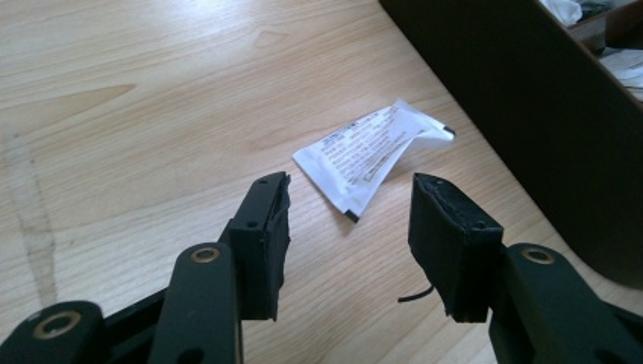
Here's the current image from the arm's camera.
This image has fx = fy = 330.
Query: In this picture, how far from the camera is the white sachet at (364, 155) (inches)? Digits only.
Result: 6.2
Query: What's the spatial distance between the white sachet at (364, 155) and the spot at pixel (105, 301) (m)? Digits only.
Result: 0.120
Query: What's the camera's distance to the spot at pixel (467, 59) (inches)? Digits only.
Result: 6.6
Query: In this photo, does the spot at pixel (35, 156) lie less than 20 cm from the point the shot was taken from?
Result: Yes
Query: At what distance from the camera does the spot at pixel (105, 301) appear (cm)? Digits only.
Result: 11.9
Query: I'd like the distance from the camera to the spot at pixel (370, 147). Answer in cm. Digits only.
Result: 15.8
